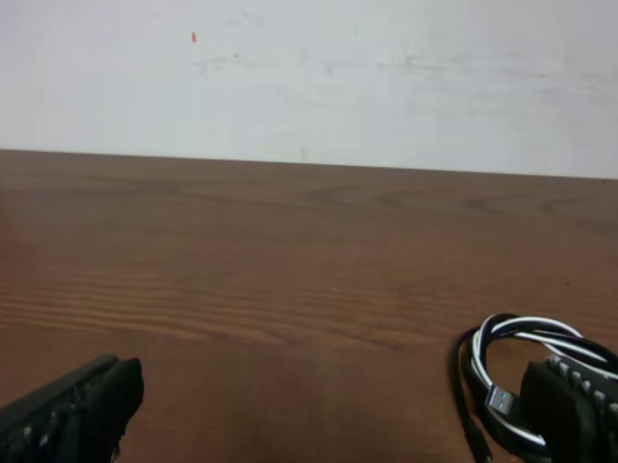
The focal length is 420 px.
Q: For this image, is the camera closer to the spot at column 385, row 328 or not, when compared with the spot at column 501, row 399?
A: No.
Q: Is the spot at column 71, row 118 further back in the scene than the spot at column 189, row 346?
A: Yes.
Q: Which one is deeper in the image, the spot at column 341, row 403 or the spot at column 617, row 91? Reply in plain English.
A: Ranking the spot at column 617, row 91 and the spot at column 341, row 403 by depth, the farther comes out as the spot at column 617, row 91.
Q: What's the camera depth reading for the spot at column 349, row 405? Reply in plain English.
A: The distance between the lens and the spot at column 349, row 405 is 275 millimeters.
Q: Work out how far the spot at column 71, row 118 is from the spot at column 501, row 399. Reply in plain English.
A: The real-world distance between the spot at column 71, row 118 and the spot at column 501, row 399 is approximately 640 millimeters.
